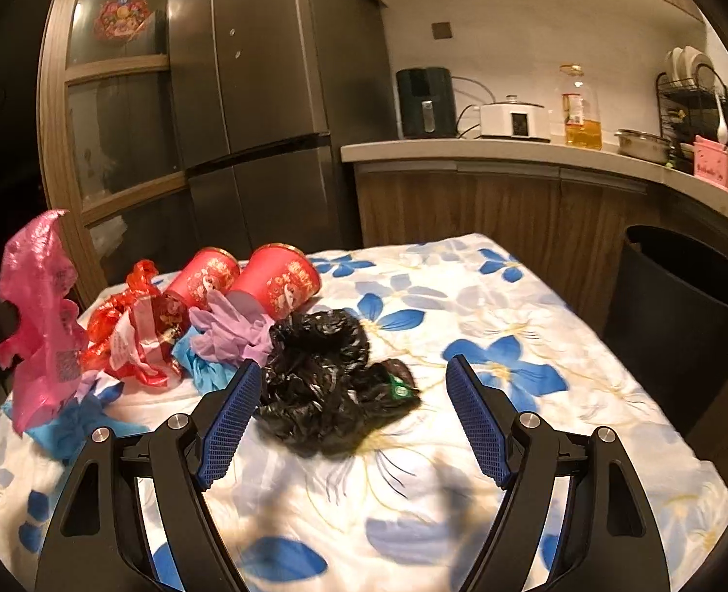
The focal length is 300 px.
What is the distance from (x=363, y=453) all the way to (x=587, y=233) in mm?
836

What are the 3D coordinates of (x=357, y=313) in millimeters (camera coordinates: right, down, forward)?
(-6, 17, 283)

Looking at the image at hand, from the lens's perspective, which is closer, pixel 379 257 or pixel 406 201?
pixel 379 257

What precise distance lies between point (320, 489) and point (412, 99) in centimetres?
115.7

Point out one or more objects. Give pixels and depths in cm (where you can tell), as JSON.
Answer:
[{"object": "purple glove", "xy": [234, 331], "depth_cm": 20.8}, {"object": "crumpled black plastic bag", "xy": [324, 380], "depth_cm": 15.1}, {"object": "dark waste bin", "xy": [679, 317]}, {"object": "counter", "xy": [504, 149], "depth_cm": 63.8}]

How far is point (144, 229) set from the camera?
3.237 feet

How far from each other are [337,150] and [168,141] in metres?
0.865

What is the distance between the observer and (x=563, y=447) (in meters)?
0.065

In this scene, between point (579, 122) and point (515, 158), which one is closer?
point (515, 158)

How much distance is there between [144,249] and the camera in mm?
1009

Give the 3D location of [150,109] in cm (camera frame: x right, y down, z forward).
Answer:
(-94.5, -82.3, 85.8)

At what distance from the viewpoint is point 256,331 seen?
0.218m

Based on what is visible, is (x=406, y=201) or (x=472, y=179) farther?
(x=406, y=201)

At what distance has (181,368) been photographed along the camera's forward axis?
0.218 metres

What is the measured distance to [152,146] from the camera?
0.940 m

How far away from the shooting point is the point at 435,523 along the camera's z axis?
4.40 inches

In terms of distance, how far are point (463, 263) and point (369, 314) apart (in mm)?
189

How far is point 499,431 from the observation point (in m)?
0.072
